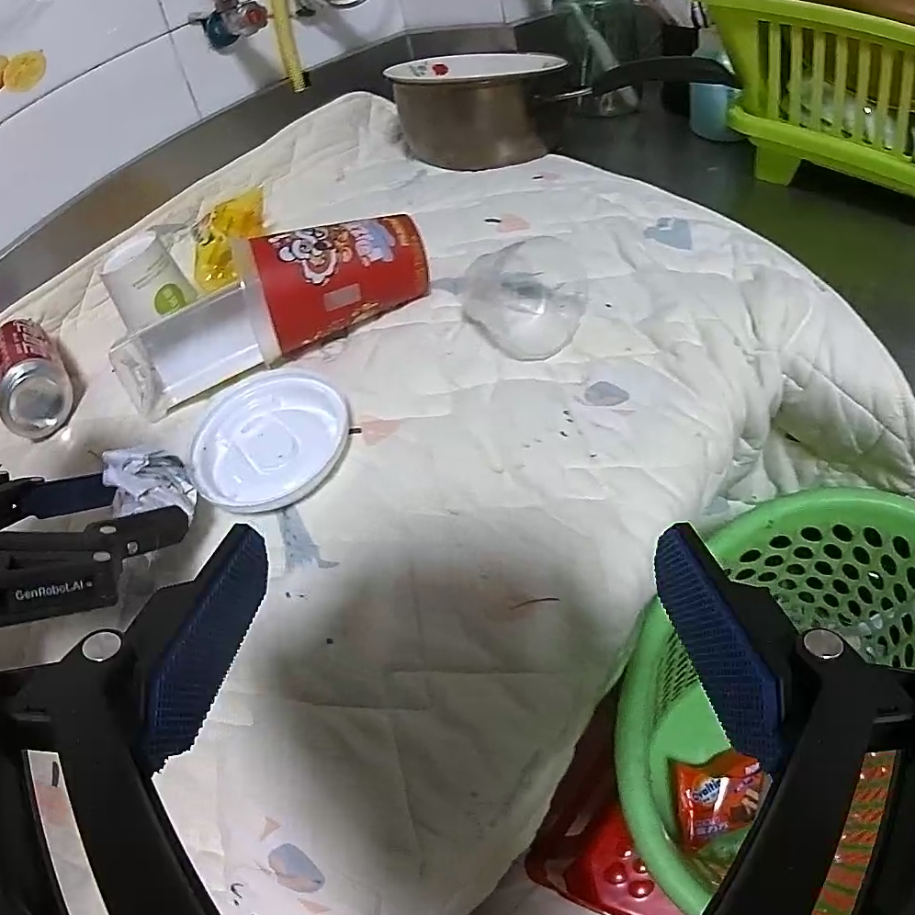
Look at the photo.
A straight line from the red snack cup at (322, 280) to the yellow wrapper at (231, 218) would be 0.178 m long.
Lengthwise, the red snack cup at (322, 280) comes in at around 0.110 m.
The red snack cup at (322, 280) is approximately 0.064 m in width.
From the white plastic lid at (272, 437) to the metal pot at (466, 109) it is 0.343 m.
